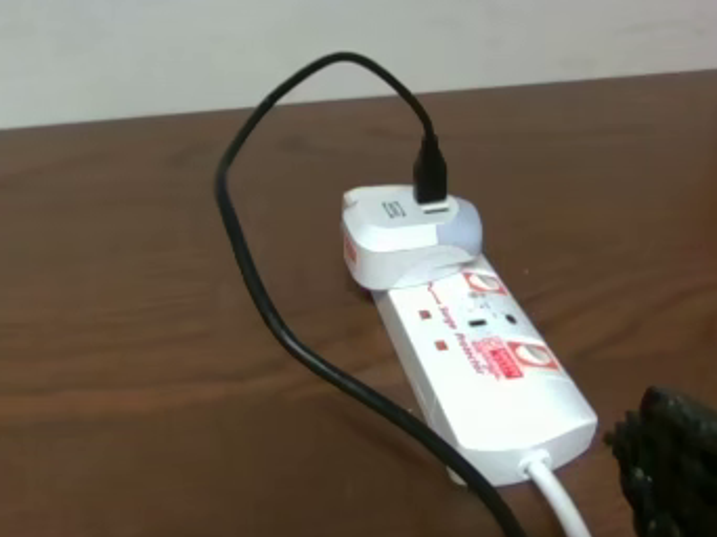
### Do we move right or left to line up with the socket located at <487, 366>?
Right

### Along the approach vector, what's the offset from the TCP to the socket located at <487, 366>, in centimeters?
Approximately 17.2 centimeters

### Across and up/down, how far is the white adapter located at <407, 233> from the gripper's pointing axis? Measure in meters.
Right 0.067 meters, down 0.079 meters

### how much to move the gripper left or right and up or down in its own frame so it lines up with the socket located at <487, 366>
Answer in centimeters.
Right 9.4 centimeters, down 11.4 centimeters

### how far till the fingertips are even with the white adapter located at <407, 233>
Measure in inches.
Approximately 9.2 inches

